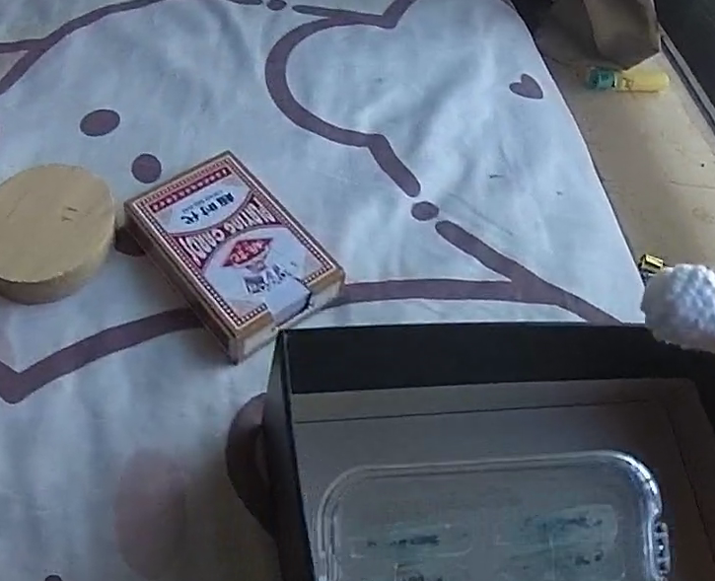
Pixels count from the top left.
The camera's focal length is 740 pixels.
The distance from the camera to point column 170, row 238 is 12.0 inches.
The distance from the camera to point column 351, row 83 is 16.0 inches.
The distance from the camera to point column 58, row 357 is 11.1 inches.
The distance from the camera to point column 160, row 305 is 11.9 inches.
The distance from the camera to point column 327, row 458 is 10.7 inches.
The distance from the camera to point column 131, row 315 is 11.7 inches.
